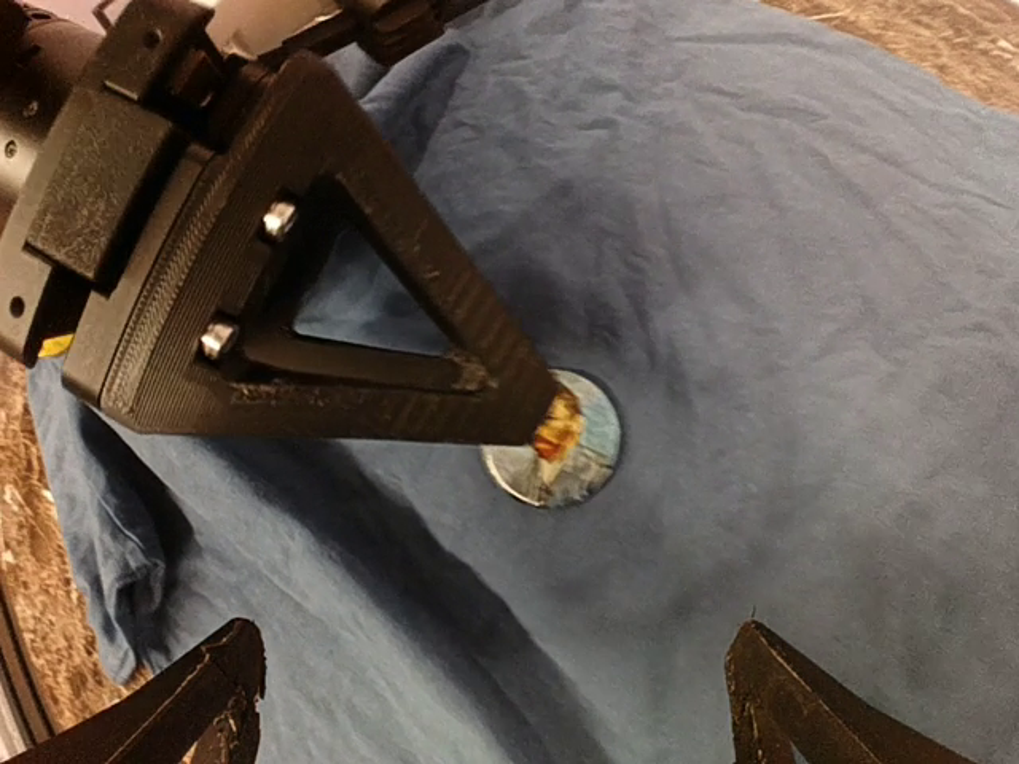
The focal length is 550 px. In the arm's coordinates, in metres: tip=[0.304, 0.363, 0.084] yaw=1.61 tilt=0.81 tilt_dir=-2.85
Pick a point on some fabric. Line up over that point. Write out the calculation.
Fabric: pixel (741, 218)
Going straight down, the gripper lands at: (551, 623)
Gap right in the image ≈ 0.074 m
Gap up in the image ≈ 0.131 m
Image right, in the arm's axes = (cos(yaw), sin(yaw)) = (cos(1.61), sin(1.61)) = (-0.039, 0.999)
Image up, in the arm's axes = (-sin(yaw), cos(yaw)) = (-0.999, -0.039)
Move = gap right * image right + gap up * image up = 0.074 * (-0.039, 0.999) + 0.131 * (-0.999, -0.039) = (-0.134, 0.069) m
New position = tip + move = (0.304, 0.363) + (-0.134, 0.069) = (0.170, 0.432) m
Length of the move = sqrt((-0.134)^2 + 0.069^2) = 0.151 m
Already lined up (within 0.02 m)? 0.151 >= 0.02, so no
